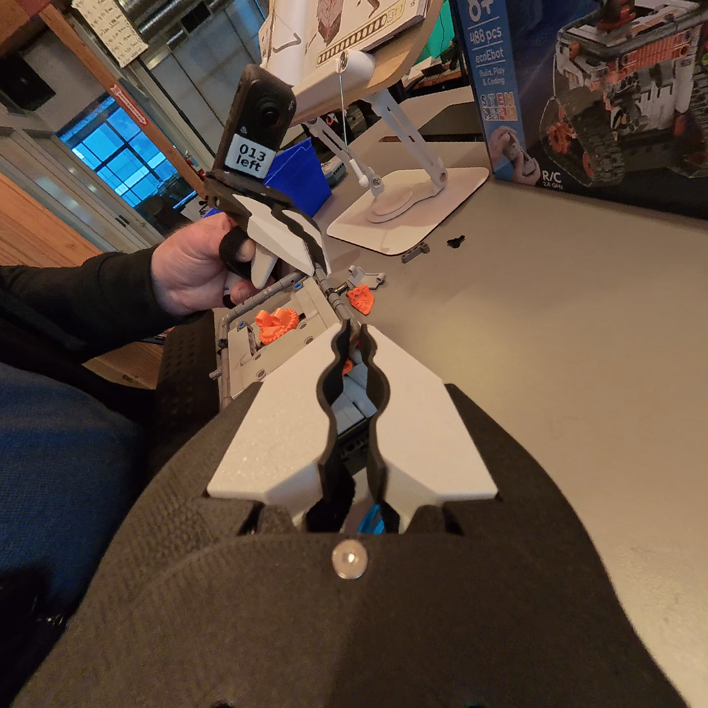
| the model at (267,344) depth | 18.1 cm |
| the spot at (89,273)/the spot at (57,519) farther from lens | the spot at (89,273) |
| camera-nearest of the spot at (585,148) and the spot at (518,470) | the spot at (518,470) |
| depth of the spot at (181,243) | 27.3 cm |
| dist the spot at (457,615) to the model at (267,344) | 15.9 cm |
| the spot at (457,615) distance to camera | 4.3 cm |
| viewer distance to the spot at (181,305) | 31.5 cm |
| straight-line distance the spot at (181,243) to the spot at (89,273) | 13.6 cm |
